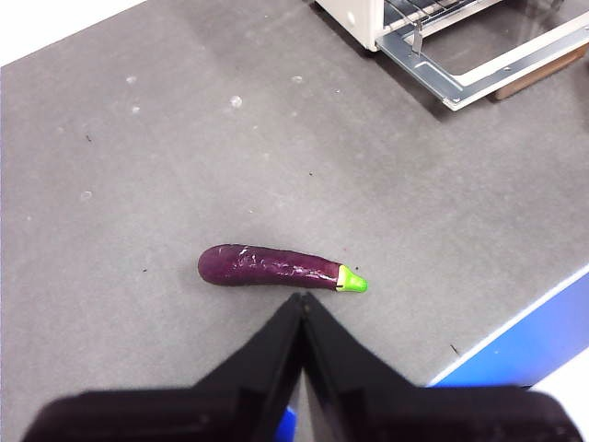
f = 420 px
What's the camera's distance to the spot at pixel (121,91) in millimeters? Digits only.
630
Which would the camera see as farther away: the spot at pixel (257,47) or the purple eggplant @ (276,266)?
spot at pixel (257,47)
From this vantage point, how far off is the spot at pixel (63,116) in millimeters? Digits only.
620
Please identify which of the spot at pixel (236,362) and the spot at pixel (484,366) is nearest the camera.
spot at pixel (236,362)
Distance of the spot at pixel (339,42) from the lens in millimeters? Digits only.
613
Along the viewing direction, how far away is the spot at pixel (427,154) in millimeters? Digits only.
486
